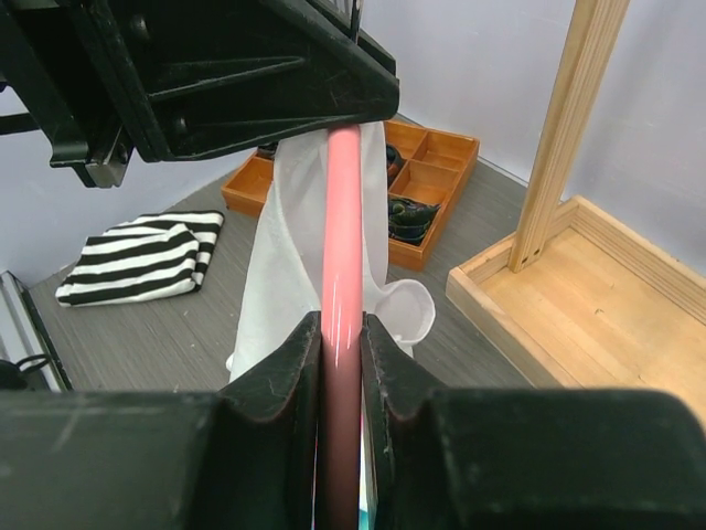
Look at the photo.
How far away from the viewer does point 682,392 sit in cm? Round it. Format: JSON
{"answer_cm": 48}
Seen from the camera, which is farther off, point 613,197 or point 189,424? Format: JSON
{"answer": "point 613,197"}
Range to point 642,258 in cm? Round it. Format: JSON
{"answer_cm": 56}
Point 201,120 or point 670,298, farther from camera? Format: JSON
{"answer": "point 670,298"}
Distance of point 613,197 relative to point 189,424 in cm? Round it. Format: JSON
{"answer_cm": 72}
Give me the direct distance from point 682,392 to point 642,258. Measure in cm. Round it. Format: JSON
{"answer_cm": 17}
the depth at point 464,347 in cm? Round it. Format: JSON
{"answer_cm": 54}
